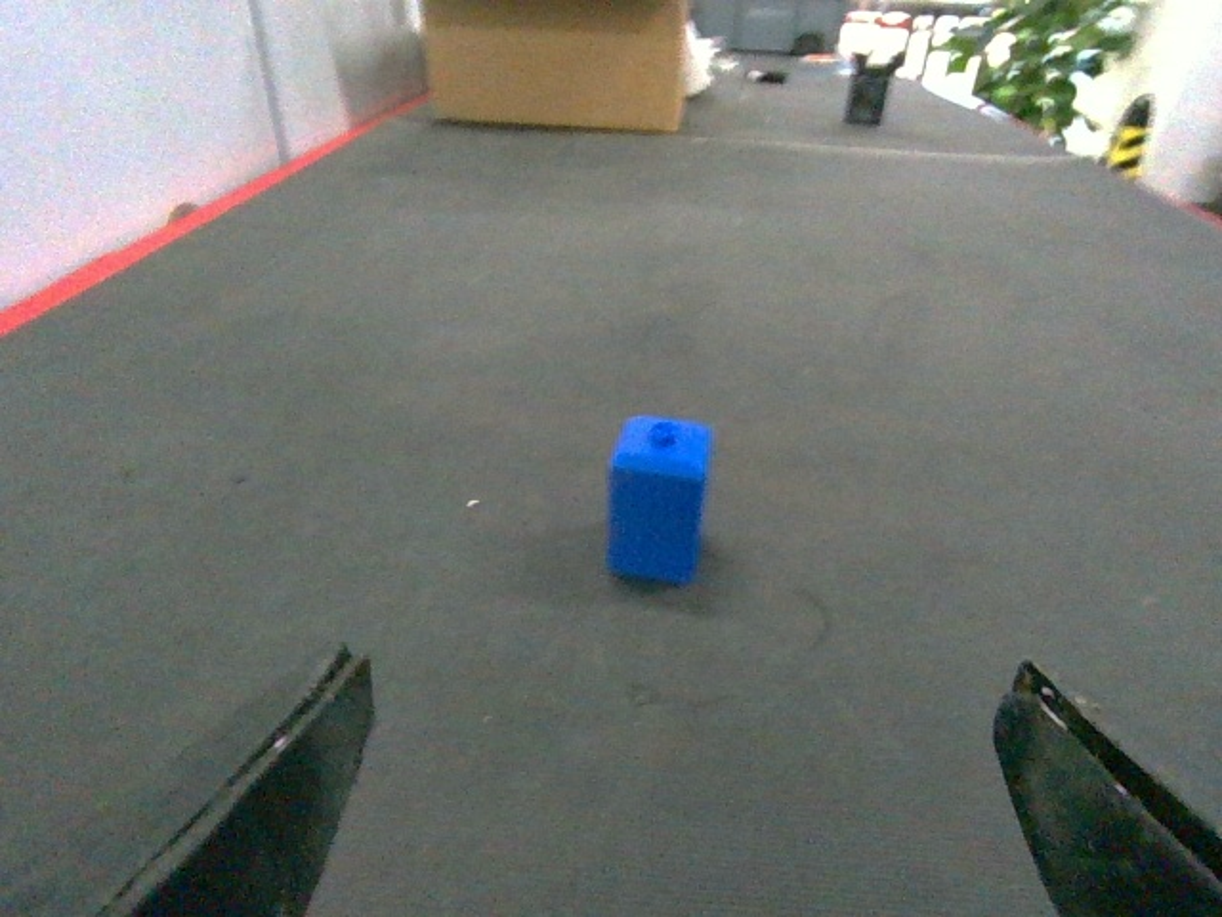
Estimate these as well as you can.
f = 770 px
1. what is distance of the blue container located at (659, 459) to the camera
around 366 mm
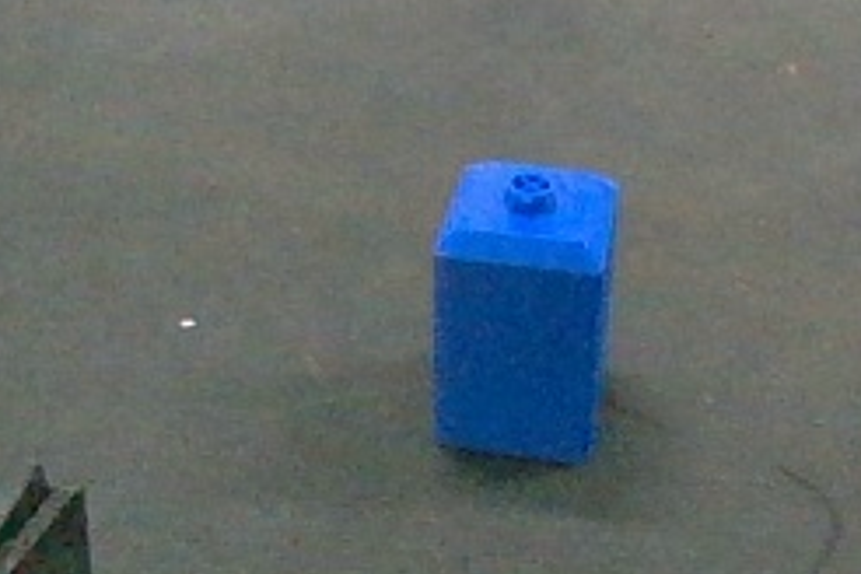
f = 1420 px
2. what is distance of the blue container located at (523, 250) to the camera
around 370 mm
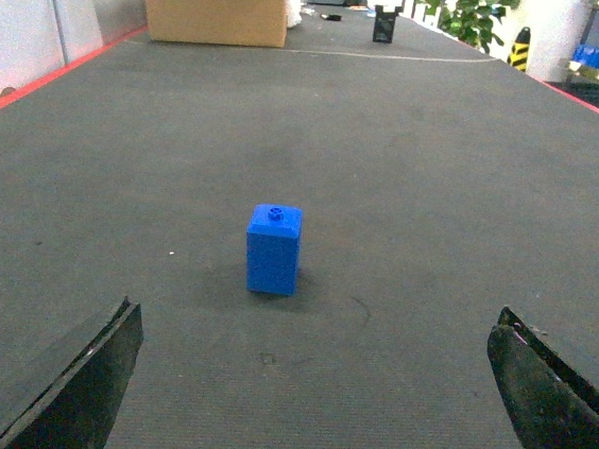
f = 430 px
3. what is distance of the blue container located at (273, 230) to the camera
around 369 mm
